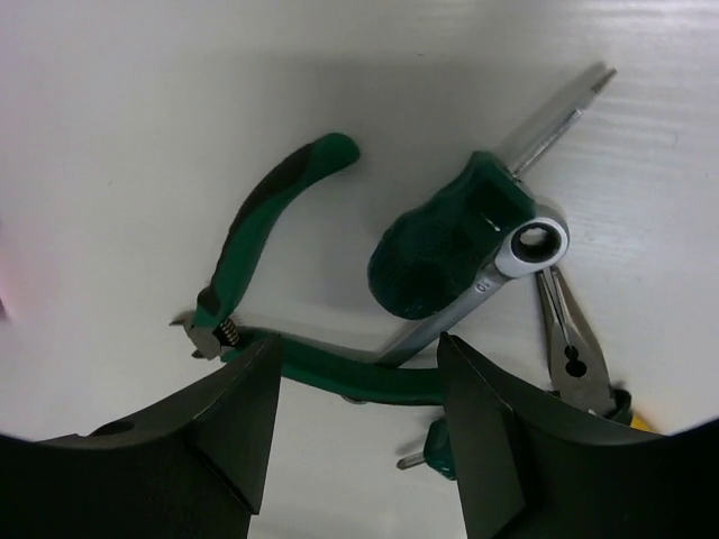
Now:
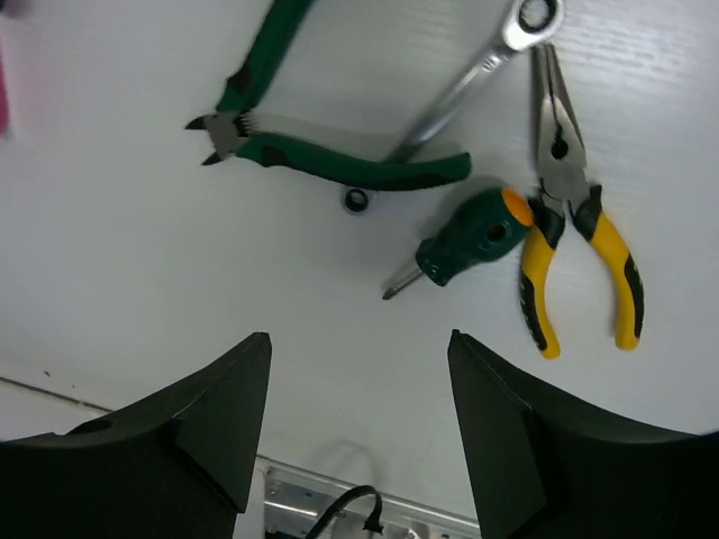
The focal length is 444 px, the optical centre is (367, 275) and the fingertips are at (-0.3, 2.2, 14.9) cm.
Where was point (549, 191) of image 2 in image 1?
[567, 401]
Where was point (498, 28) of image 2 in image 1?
[491, 258]
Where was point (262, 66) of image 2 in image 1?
[230, 291]
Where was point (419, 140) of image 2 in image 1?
[412, 348]
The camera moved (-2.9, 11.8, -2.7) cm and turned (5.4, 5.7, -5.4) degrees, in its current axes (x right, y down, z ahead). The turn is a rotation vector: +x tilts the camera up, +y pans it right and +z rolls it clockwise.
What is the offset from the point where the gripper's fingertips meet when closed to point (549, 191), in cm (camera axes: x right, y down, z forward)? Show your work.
Same point in image 1: (567, 401)
Lens distortion: small
Without the rotation = (567, 401) rotated by (-5.4, -5.7, 5.4) degrees = (507, 458)
Parallax in y = 458 - 191 = 267 px
Pixels from centre = 458 - 275 = 183 px
Depth = (focal length · move down - pixels from centre · move ahead) / parallax = (444 · 11.8 - 183 · (-2.7)) / 267 = (5239.2 - (-494.1)) / 267 = 5733.3 / 267 = 21.5 cm
Right of the camera = (x - centre x) · depth / focal length = (549 - 367) · 21.5 / 444 = 8.8 cm
Down from the camera = (y - centre y) · depth / focal length = (191 - 275) · 21.5 / 444 = -4.1 cm
From the fingertips = (right, down, depth) - fingertips = (8.8, -4.1, 21.5) - (-0.3, 2.2, 14.9) = (9.1, -6.3, 6.6) cm
Is that point where the fingertips would close? no
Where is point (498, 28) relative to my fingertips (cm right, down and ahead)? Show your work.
Same point in image 1: (491, 258)
Lens distortion: small
Without the rotation = (491, 258) rotated by (-5.4, -5.7, 5.4) degrees = (444, 309)
Parallax in y = 309 - 28 = 281 px
Pixels from centre = 309 - 275 = 34 px
Depth = (focal length · move down - pixels from centre · move ahead) / parallax = (444 · 11.8 - 34 · (-2.7)) / 281 = (5239.2 - (-91.8)) / 281 = 5331 / 281 = 19.0 cm
Right of the camera ≈ 5.7 cm
Down from the camera ≈ -10.7 cm
From the fingertips = (right, down, depth) - fingertips = (5.7, -10.7, 19.0) - (-0.3, 2.2, 14.9) = (6.0, -12.9, 4.1) cm
Is that point where the fingertips would close? no
